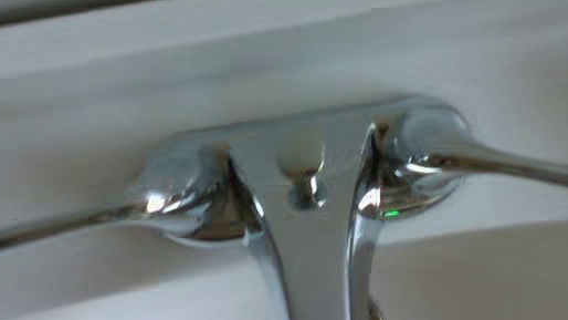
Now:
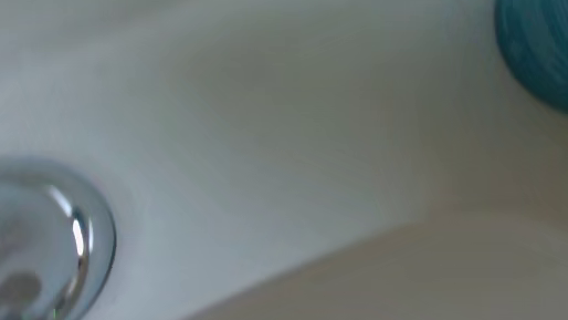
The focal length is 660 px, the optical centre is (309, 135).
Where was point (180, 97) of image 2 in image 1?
[529, 91]
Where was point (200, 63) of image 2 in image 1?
[547, 74]
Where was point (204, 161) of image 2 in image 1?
[532, 134]
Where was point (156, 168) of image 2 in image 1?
[501, 129]
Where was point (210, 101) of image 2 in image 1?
[546, 98]
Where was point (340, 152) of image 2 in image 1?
out of view
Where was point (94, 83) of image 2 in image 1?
[481, 68]
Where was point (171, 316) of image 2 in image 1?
[485, 218]
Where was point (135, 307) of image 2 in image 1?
[466, 206]
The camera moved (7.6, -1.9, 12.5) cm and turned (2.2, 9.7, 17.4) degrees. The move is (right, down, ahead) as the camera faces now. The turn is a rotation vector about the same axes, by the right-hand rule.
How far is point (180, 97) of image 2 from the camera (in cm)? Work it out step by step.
In image 1: (529, 91)
Lens distortion: small
Without the rotation = (529, 91) rotated by (-2.2, -9.7, -17.4) degrees = (393, 73)
Parallax in x = 393 - 180 = 213 px
Pixels from centre = 393 - 309 = 84 px
Depth = (focal length * move right - pixels from centre * move ahead) / parallax = (660 * 7.6 - 84 * 12.5) / 213 = (5016 - 1050) / 213 = 3966 / 213 = 18.6 cm
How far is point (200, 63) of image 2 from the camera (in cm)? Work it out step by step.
In image 1: (547, 74)
Lens distortion: small
Without the rotation = (547, 74) rotated by (-2.2, -9.7, -17.4) degrees = (404, 52)
Parallax in x = 404 - 200 = 204 px
Pixels from centre = 404 - 309 = 95 px
Depth = (focal length * move right - pixels from centre * move ahead) / parallax = (660 * 7.6 - 95 * 12.5) / 204 = (5016 - 1187.5) / 204 = 3828.5 / 204 = 18.8 cm
